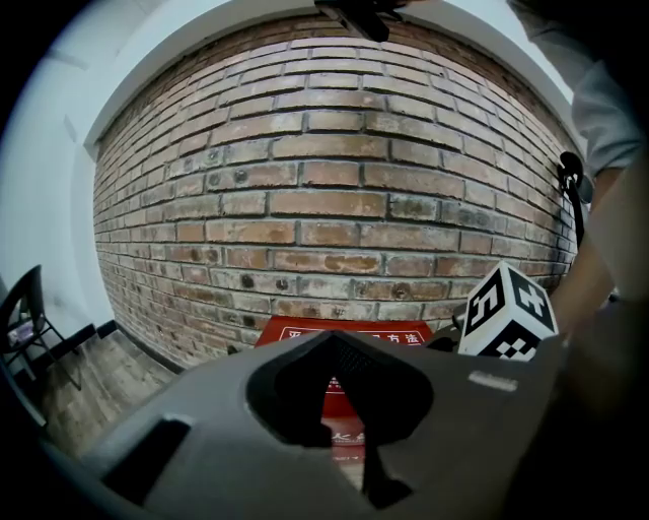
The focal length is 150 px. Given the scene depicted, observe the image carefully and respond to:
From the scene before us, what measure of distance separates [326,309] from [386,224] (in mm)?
227

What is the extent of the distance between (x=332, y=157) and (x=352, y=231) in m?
0.152

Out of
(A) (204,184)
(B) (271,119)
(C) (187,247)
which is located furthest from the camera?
(C) (187,247)

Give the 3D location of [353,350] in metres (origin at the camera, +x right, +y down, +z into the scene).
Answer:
(0.015, 0.055, 0.082)

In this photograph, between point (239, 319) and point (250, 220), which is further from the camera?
point (239, 319)

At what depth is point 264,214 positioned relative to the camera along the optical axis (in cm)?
30.4

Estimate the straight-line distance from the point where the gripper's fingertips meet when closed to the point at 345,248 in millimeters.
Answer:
214

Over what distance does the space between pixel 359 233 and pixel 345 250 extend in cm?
4.5

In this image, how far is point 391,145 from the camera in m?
0.256

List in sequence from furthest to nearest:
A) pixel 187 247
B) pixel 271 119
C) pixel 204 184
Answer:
pixel 187 247 > pixel 204 184 > pixel 271 119

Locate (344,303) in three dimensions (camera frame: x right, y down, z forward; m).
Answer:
(0.036, 0.102, 0.336)

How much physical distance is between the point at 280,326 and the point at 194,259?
0.988 ft

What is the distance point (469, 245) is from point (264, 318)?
537 mm

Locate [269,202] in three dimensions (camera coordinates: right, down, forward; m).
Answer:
(-0.123, -0.116, 0.298)

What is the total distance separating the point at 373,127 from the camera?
250 mm

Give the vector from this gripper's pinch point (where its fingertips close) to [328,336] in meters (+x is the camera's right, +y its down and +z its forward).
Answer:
(-0.008, -0.001, -0.014)

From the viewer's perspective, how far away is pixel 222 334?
1.283 ft

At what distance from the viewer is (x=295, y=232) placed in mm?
308

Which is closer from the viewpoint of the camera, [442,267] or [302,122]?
[302,122]

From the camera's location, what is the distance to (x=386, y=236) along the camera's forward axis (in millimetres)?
298

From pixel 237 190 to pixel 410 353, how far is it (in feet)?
1.271

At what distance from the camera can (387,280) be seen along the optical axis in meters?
0.319

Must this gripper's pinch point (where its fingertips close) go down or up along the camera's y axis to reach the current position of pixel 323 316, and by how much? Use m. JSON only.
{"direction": "down", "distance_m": 0.084}

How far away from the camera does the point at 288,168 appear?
27.9 centimetres

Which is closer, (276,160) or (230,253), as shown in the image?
(276,160)

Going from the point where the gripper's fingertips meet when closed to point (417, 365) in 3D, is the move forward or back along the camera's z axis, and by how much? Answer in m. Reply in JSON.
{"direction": "back", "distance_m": 0.053}

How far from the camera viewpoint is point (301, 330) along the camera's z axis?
28.9 centimetres
